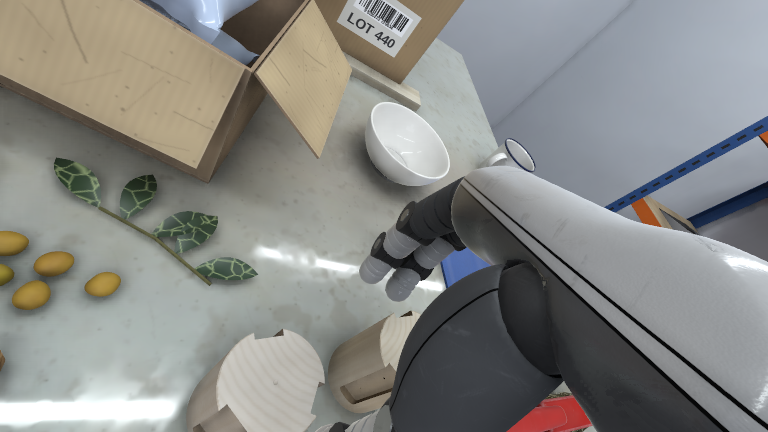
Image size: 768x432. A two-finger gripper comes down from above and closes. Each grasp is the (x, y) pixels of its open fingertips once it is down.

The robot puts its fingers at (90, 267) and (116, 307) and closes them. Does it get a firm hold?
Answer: Yes

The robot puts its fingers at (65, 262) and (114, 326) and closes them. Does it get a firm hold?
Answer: No

